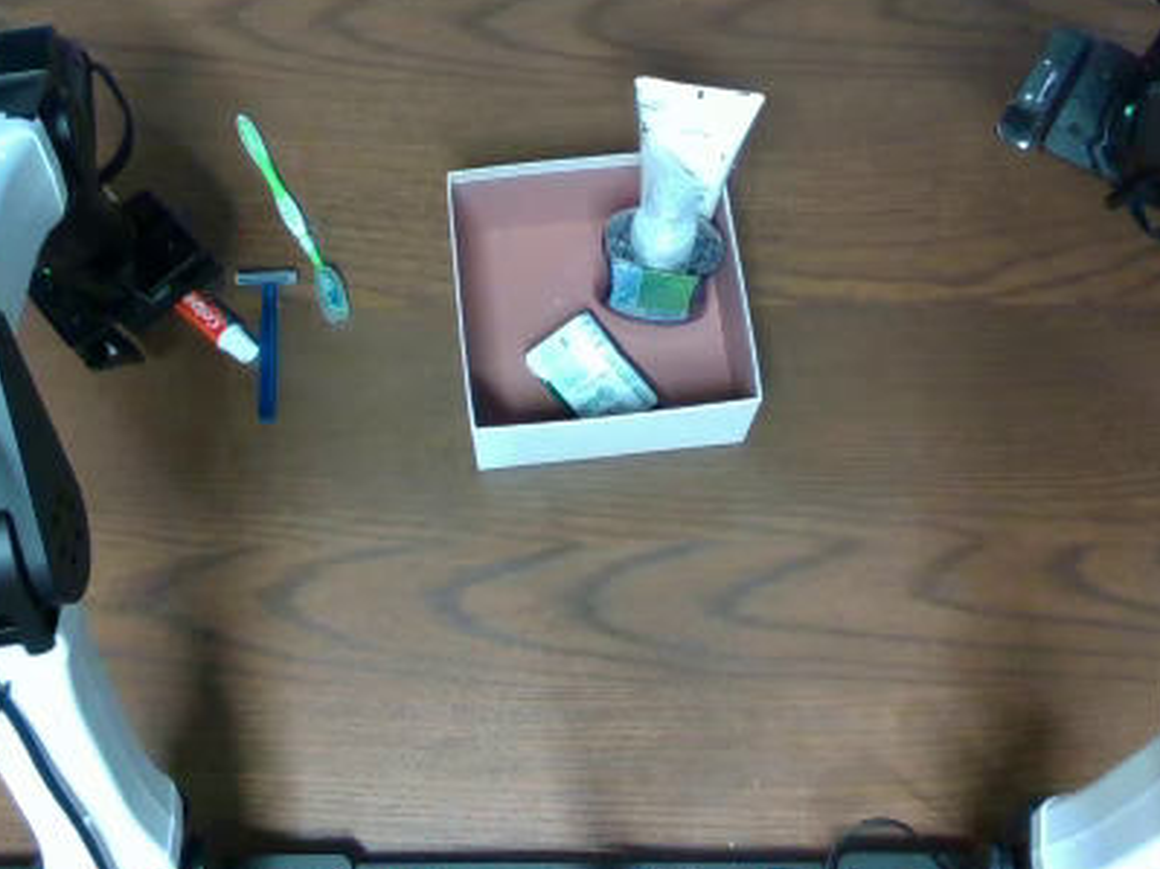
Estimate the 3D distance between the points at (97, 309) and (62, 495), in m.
0.304
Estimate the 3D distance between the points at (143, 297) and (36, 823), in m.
0.334
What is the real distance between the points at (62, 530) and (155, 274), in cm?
31.9
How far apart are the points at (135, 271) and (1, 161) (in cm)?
19.9
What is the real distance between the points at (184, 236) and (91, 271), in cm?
7.1
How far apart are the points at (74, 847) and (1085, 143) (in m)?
0.642
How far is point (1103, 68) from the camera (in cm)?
72.3
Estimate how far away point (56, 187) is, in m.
0.661
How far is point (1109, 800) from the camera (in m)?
0.617
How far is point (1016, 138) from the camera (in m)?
0.761
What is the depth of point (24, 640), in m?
0.539
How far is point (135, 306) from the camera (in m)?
0.833
